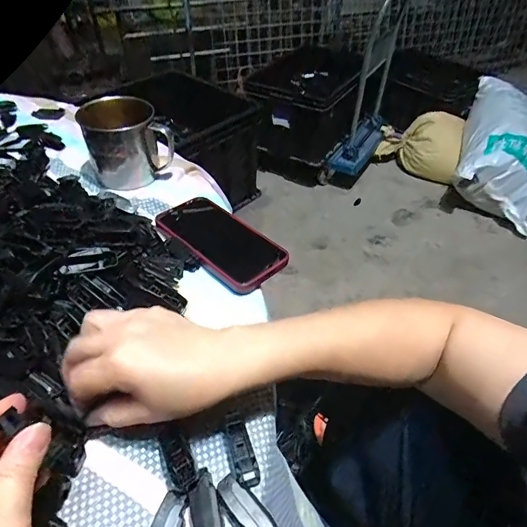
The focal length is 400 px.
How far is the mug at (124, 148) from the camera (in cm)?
52.9
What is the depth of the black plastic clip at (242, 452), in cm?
28.5
